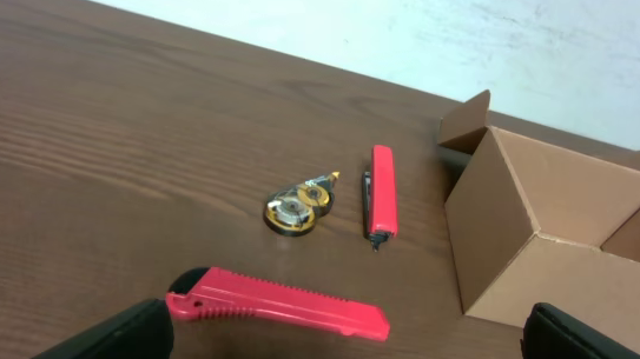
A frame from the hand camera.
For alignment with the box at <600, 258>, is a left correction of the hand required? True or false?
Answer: False
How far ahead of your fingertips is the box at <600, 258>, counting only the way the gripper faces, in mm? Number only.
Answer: 129
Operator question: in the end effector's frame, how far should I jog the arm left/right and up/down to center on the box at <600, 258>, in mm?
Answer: right: 164; down: 76
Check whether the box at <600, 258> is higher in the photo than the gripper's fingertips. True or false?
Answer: True
